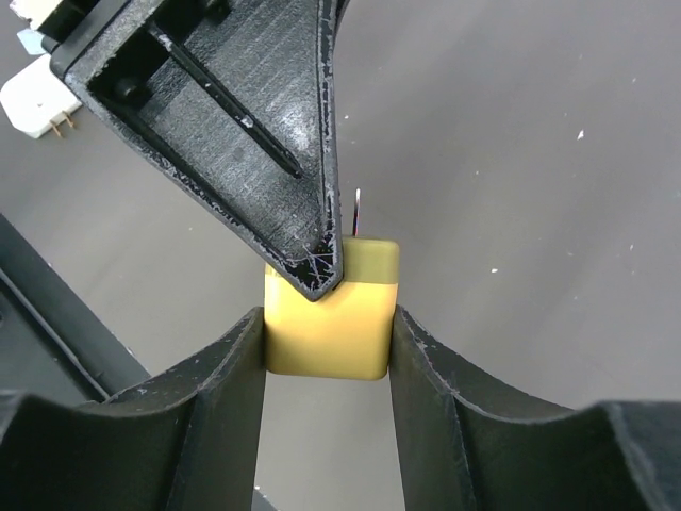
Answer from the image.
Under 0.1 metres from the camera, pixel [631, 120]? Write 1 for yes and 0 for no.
0

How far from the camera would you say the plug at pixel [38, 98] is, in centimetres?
34.1 centimetres

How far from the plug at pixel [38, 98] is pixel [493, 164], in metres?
0.364 metres

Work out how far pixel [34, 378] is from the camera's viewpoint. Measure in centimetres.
29.1 centimetres

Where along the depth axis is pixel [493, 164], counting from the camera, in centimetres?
27.3 centimetres

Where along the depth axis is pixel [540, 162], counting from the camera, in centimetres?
26.8 centimetres

